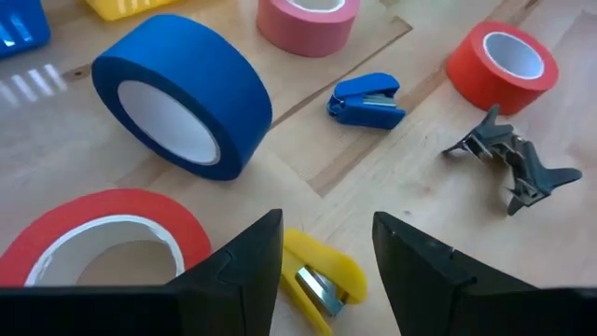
Quick one: tapping the pink tape roll at pixel (305, 26) to move it nearer the blue tape roll at pixel (181, 89). right or left side, as seen in the image?
A) right
B) left
Answer:
A
Would a camera move just long enough to touch the red tape roll at pixel (483, 62) be too short to touch the blue tape roll at pixel (181, 89)?
A) no
B) yes
Answer:
A
Viewed from the camera, which direction does the blue tape roll at pixel (181, 89) move if it trades places with the red tape roll at pixel (483, 62): left or right?
A) right
B) left
Answer:
A
If the pink tape roll at pixel (305, 26) is handed over to where the red tape roll at pixel (483, 62) sits, which way does it travel in the image, left or right?
A) right
B) left
Answer:
A
Using a heat-style depth colormap where near is light and far is dark, would the blue tape roll at pixel (181, 89) or the red tape roll at pixel (483, 62) be the lighter patch? Choose the blue tape roll at pixel (181, 89) or the red tape roll at pixel (483, 62).
A) the red tape roll
B) the blue tape roll
Answer:
B
